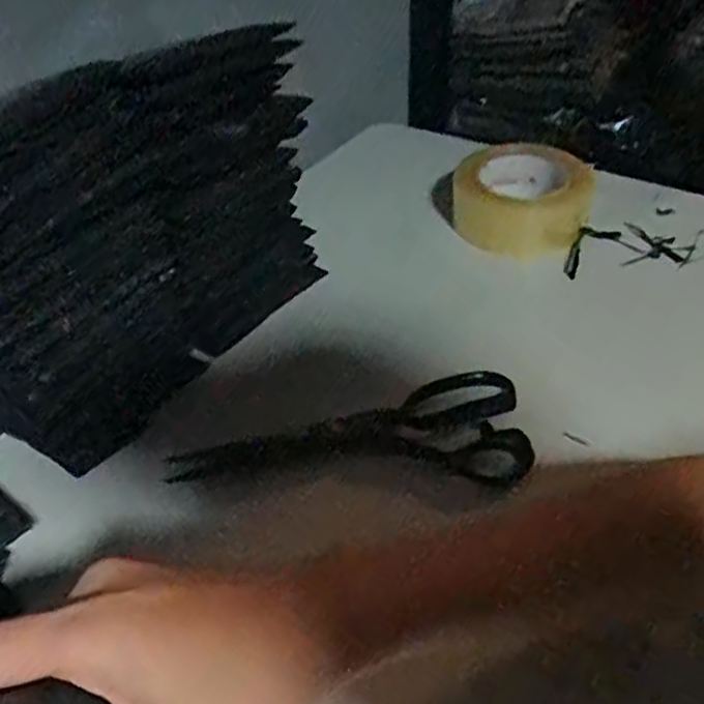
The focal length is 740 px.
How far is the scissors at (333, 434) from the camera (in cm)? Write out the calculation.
Edges: (168, 458), (535, 462)
Physical span across the line of sight: about 24.4 cm
Span in the image = sqrt((535 - 168)^2 + (462 - 458)^2) = 367 px
Depth = focal length * physical span / span in the image = 740 * 24.4 / 367 = 49.2 cm
